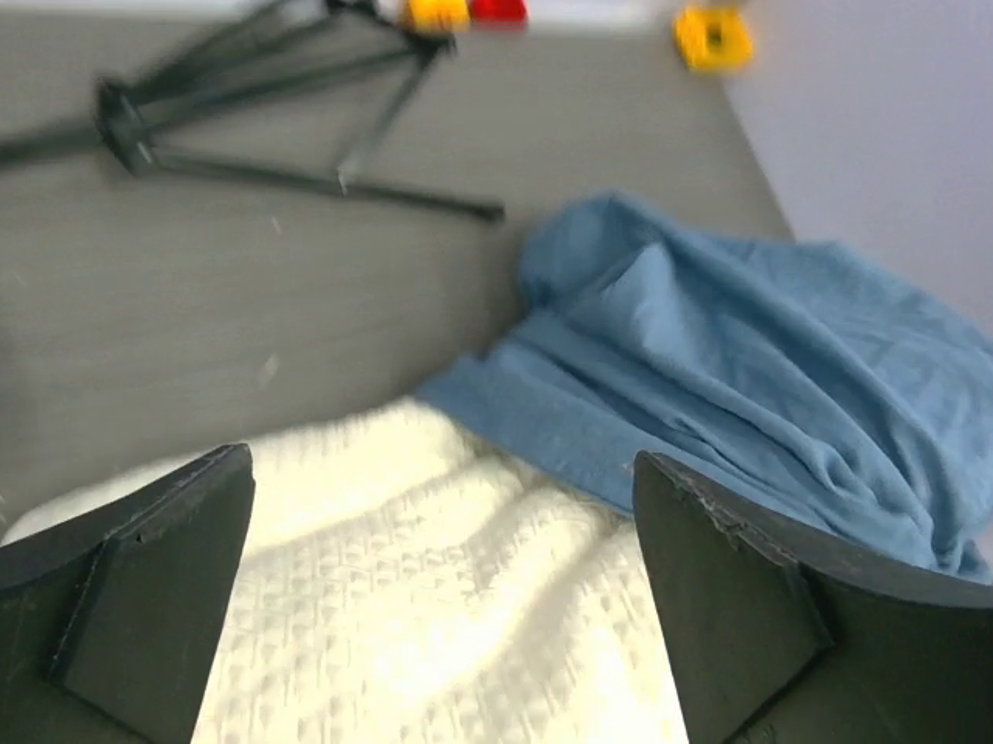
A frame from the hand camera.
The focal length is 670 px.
Prompt: How far ahead, along the approach direction, is the pillowcase from the gripper fingers? No need to be exact. Tell me briefly.
Response: Still 144 millimetres.

Prompt: How far ahead, along the approach direction, is the pillow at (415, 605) from the gripper fingers? No need to be exact. Tell me briefly.
Response: Still 35 millimetres.

Prompt: sideways offset the pillow vs gripper
No need to be exact. Tell me briefly.
Response: That's 14 millimetres to the left.

